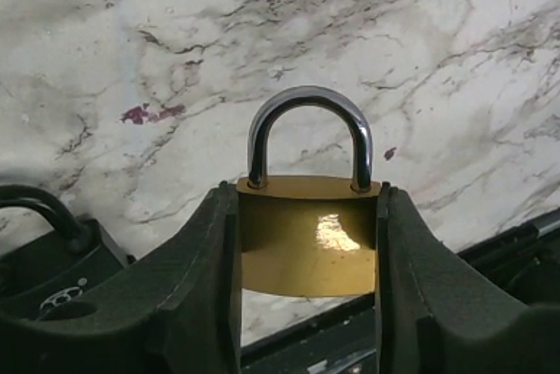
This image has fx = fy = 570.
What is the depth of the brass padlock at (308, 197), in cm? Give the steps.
Actual size ≈ 5.5 cm
Endpoints: (308, 87), (308, 296)
Size in the image = 296 − 87 = 209 px
Distance = focal length × actual size / size in the image = 570 × 5.5 / 209 = 15.0 cm
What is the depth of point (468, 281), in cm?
8.5
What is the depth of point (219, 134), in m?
0.255
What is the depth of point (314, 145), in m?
0.291
